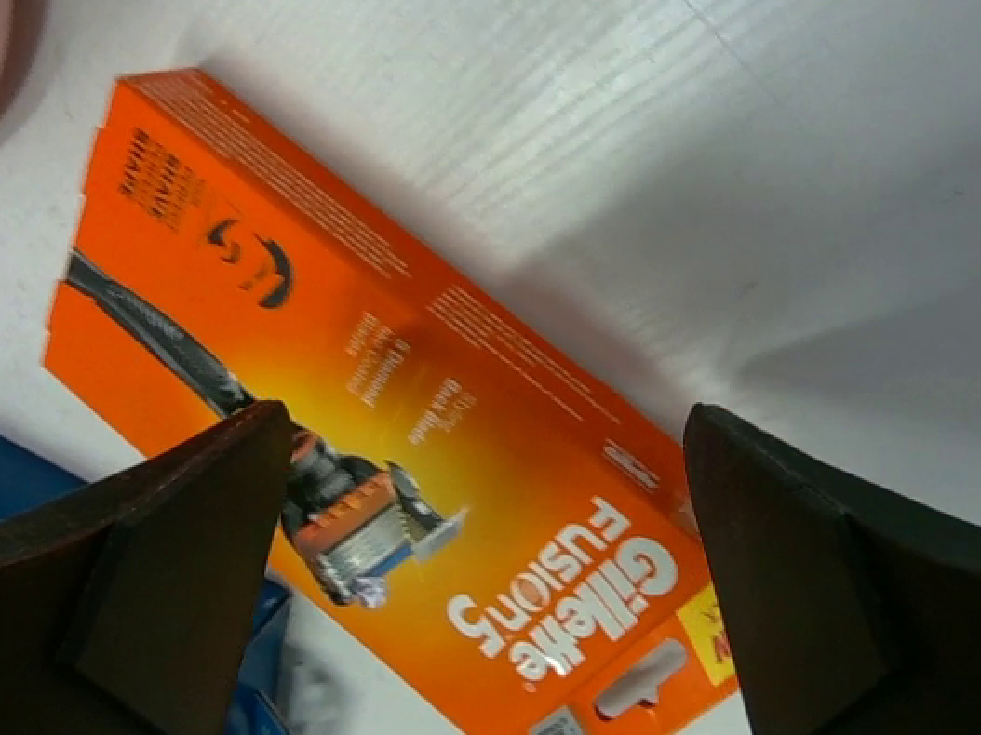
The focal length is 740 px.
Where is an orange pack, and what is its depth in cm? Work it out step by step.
Location: (484, 514)
Endpoints: (87, 174), (709, 707)
Size in the image = √((709 - 87)² + (707 - 174)²) = 819 px
Physical size ≈ 19.6 cm
Distance from the camera = focal length · physical size / size in the image = 740 · 19.6 / 819 = 17.7 cm
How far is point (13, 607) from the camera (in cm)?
6.5
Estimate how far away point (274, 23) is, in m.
0.17
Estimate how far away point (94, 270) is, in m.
0.19
